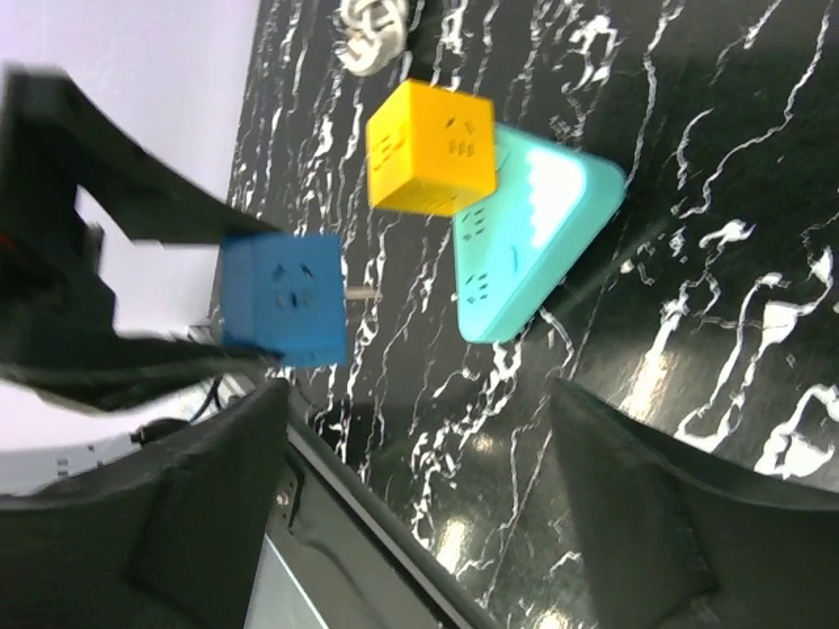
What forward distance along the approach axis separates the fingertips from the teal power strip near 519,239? That'd be 14.4 cm.
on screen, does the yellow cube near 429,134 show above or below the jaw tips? The yellow cube near 429,134 appears above the jaw tips in the picture.
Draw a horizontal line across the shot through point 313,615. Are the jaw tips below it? No.
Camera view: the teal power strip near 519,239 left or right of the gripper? The answer is right.
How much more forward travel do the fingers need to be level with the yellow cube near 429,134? I'd say 18.3 cm.
